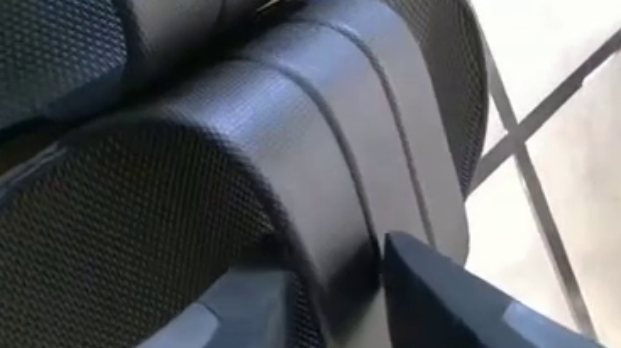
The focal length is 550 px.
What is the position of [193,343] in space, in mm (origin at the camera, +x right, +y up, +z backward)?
(-13, -19, -63)

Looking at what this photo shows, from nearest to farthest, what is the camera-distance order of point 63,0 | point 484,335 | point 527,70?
point 484,335
point 63,0
point 527,70

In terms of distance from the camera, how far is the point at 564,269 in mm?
2248

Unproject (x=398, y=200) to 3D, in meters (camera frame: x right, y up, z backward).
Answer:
(0.019, -0.006, -0.121)

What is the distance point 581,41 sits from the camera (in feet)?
7.647

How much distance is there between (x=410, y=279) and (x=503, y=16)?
2.152m

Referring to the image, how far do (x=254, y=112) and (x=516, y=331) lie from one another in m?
0.054

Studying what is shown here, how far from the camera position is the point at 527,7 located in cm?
211.7

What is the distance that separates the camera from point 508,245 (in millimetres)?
2056

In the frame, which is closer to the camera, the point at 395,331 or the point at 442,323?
the point at 442,323

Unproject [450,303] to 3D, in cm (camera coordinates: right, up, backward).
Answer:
(1.9, -1.7, -7.6)

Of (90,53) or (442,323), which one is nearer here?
(442,323)

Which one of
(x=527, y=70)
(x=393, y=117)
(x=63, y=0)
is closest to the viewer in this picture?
(x=63, y=0)

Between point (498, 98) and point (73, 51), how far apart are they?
2.066 meters

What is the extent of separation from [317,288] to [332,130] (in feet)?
0.097

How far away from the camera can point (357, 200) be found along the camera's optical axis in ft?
0.360

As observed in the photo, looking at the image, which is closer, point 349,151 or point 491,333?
point 491,333

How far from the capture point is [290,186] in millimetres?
95

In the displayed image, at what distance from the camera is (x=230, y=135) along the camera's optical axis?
92 millimetres

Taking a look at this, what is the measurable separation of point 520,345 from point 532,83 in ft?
7.379

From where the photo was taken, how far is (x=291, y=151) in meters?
0.098

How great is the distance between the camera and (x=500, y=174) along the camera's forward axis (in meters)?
2.033
